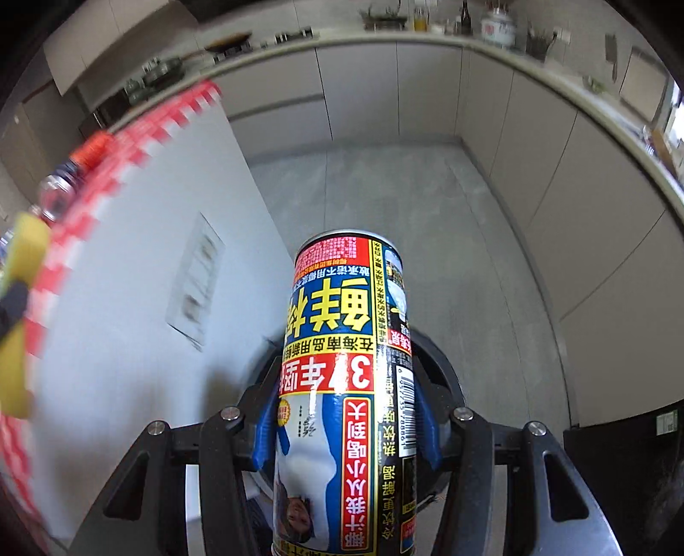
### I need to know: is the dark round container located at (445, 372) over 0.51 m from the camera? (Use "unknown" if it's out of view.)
no

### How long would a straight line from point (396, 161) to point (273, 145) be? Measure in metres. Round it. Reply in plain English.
The 3D distance between point (396, 161) and point (273, 145) comes to 0.83 m.

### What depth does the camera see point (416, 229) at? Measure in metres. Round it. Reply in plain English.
Point (416, 229) sits 1.20 m from the camera.

